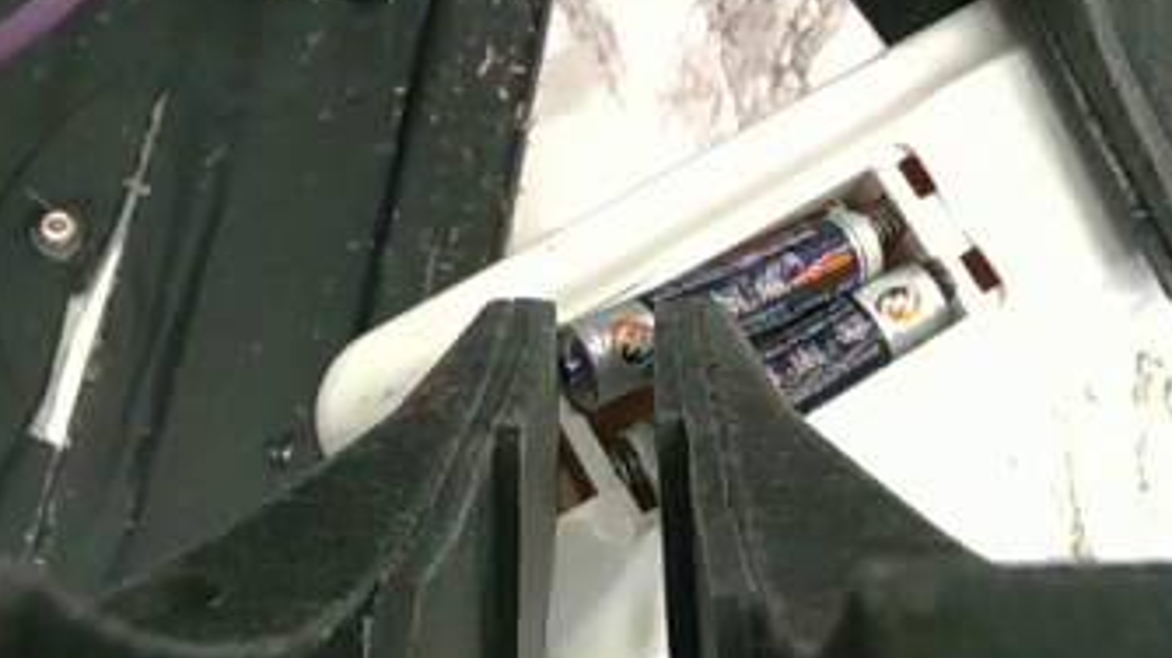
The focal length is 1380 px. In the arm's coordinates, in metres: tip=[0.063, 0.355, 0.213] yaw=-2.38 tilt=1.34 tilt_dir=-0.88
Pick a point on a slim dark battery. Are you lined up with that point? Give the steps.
Slim dark battery: at (799, 267)
Spot straight below the gripper: (596, 345)
Error right in the picture ≈ 0.024 m
Error up in the picture ≈ 0.010 m
Picture right, in the arm's axes = (cos(yaw), sin(yaw)) = (cos(-2.38), sin(-2.38)) = (-0.724, -0.690)
Picture up, in the arm's axes = (-sin(yaw), cos(yaw)) = (0.690, -0.724)
Move = error right × picture right + error up × picture up = 0.024 × (-0.724, -0.690) + 0.010 × (0.690, -0.724) = (-0.010, -0.024) m
Target = tip + move = (0.063, 0.355) + (-0.010, -0.024) = (0.053, 0.331) m
Length of the move = √((-0.010)² + (-0.024)²) = 0.026 m
Lined up (within 0.02 m)? 0.026 ≥ 0.02, so no
